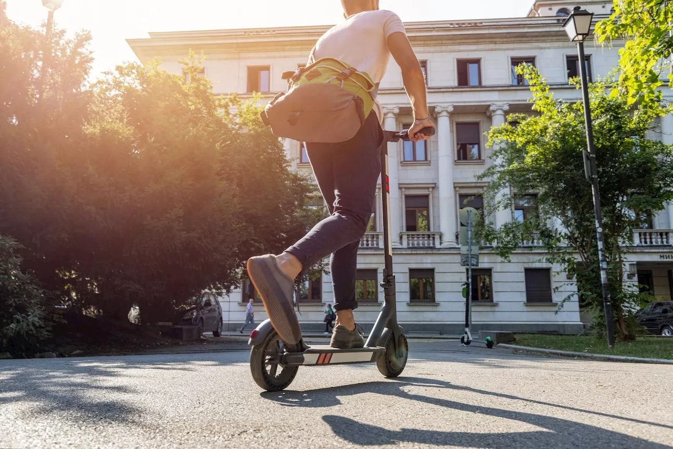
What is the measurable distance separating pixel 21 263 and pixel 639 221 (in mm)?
13991

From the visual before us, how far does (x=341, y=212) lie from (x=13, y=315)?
754 cm

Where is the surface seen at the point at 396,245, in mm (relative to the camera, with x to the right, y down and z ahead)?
(3210, 1107, 29828)

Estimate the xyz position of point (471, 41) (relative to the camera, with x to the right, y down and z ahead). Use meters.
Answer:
(7.58, -10.26, 31.31)

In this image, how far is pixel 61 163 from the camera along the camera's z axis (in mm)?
10000

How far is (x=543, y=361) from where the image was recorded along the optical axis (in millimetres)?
7684

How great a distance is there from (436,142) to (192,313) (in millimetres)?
19568

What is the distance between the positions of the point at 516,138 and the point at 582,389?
42.4 ft

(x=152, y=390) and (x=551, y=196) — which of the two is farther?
(x=551, y=196)

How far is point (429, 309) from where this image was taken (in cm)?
2931

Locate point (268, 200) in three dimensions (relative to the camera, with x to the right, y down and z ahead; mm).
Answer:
(-1947, -690, 16125)

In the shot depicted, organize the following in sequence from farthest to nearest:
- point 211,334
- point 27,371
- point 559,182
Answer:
point 211,334 → point 559,182 → point 27,371

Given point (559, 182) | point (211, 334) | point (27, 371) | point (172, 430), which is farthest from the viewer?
point (211, 334)

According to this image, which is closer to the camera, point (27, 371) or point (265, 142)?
point (27, 371)

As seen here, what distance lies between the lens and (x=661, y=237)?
29828 mm

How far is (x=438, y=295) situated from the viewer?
1160 inches

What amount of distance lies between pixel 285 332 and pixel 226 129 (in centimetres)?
1484

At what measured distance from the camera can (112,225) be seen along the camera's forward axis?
10.2 m

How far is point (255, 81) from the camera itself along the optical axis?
32.6 metres

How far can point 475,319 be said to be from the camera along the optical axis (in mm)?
29141

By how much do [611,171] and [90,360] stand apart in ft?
41.8

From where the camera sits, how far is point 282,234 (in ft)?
58.7

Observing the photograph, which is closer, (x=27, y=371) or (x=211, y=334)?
(x=27, y=371)
